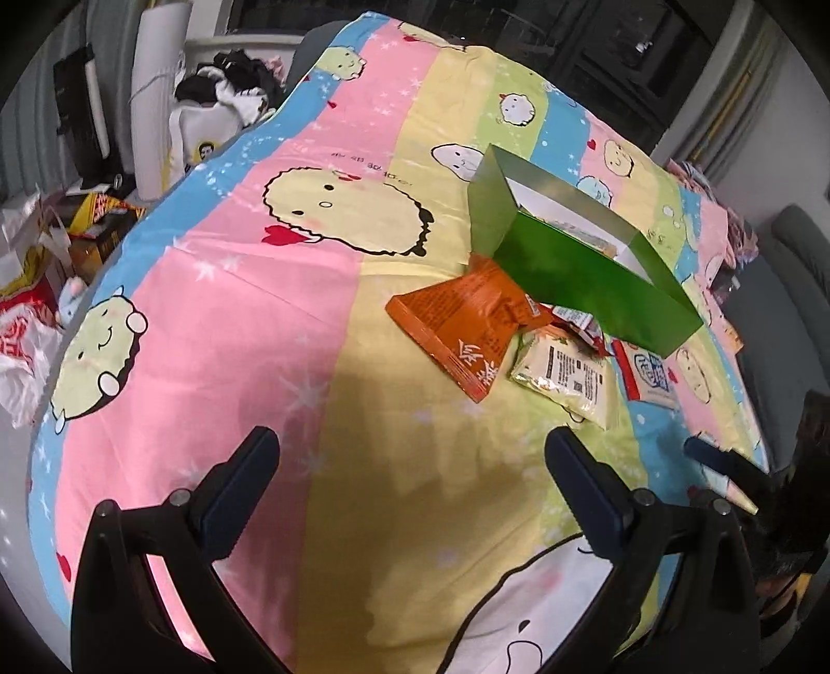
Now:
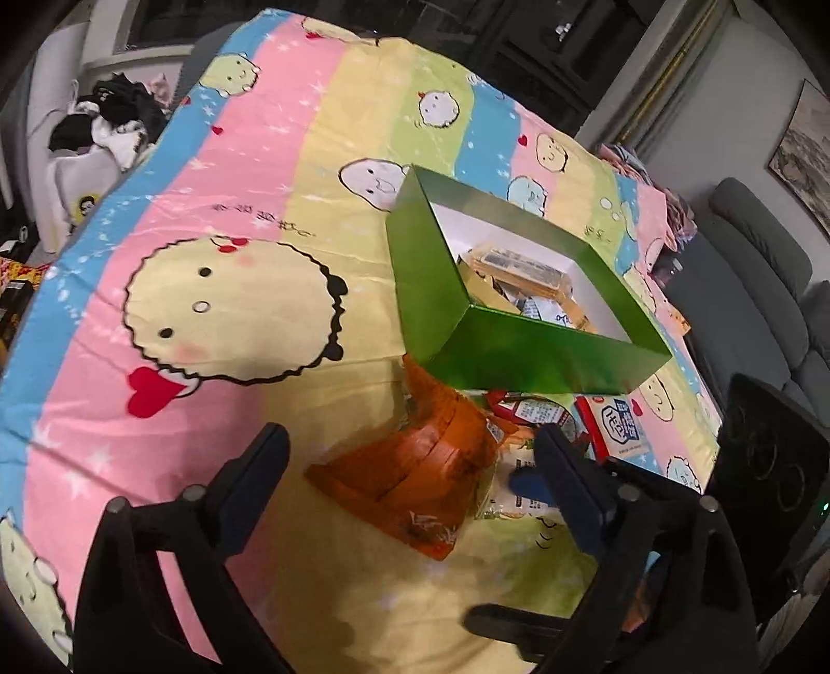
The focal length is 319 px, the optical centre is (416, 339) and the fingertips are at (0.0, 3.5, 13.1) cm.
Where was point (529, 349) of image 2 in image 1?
[570, 276]
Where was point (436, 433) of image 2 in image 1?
[484, 278]
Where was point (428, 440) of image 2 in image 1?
[478, 281]
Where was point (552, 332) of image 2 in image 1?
[588, 255]
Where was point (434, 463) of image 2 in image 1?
[481, 300]
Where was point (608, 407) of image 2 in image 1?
[641, 355]
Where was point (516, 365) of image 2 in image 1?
[559, 284]
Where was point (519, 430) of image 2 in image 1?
[554, 324]
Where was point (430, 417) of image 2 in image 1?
[481, 271]
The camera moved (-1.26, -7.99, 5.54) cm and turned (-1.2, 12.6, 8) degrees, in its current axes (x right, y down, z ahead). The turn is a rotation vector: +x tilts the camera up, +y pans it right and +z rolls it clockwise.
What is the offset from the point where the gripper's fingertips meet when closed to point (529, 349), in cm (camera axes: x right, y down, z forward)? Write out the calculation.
Same point in image 1: (570, 276)
Lens distortion: too large to triangulate
Depth ≈ 18.2 cm
Right of the camera ≈ 6.8 cm
Down from the camera ≈ 0.6 cm
Offset = (right, down, depth) - fingertips = (6.8, 0.6, 18.2) - (0.0, 3.5, 13.1) = (6.8, -2.9, 5.1) cm
Between the fingers? no
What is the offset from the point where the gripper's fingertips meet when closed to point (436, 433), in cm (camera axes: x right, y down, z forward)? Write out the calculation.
Same point in image 1: (484, 278)
Lens distortion: small
With the camera's turn undone = (484, 278) rotated by (1.2, -12.6, -8) degrees = (404, 268)
Shift in y = 268 - 433 = -165 px
Pixels from centre = 268 - 339 = -71 px
Depth = (focal length × move down - pixels from centre × move ahead) / shift = (319 × (-7.99) - (-71) × 5.54) / (-165) = (-2548.81 - (-393.34)) / (-165) = -2155.47 / (-165) = 13.1 cm
Right of the camera = (x - centre x) × depth / focal length = (436 - 416) × 13.1 / 319 = 0.8 cm
Down from the camera = (y - centre y) × depth / focal length = (433 - 339) × 13.1 / 319 = 3.9 cm
Offset = (right, down, depth) - fingertips = (0.8, 3.9, 13.1) - (0.0, 3.5, 13.1) = (0.8, 0.4, 0.0) cm
Between the fingers? yes
